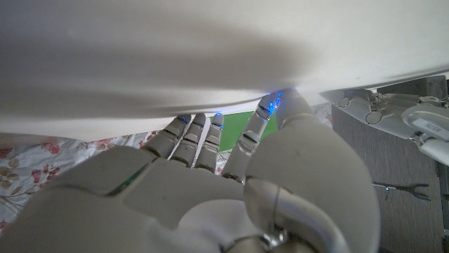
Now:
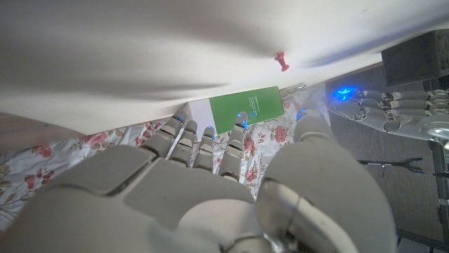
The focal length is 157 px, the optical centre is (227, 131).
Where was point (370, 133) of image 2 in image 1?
[375, 154]
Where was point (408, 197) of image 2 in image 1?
[412, 223]
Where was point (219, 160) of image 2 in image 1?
[219, 170]
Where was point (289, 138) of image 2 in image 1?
hidden
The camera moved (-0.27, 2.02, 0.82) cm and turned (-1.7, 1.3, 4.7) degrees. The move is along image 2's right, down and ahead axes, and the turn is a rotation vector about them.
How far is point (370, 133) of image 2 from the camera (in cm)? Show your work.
Match in image 1: (375, 154)
Lens distortion: small
Without the rotation = (375, 154) rotated by (1.7, -1.3, -4.7) degrees = (369, 137)
Disparity in y = 137 - 133 = 4 px, too small to triangulate
Depth ≈ 179.7 cm
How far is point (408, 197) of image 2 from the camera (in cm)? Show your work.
Match in image 1: (412, 223)
Lens distortion: small, but non-square pixels can throw off triangulation
Depth ≈ 166.9 cm
